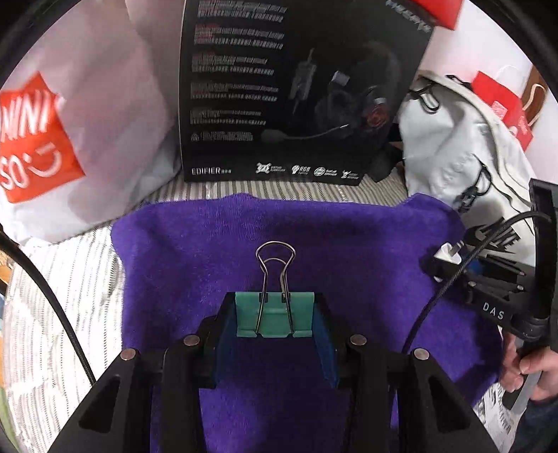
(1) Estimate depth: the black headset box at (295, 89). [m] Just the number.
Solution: 0.154
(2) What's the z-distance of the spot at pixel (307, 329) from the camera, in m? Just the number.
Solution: 0.106
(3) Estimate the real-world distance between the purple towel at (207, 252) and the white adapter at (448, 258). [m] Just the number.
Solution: 0.220
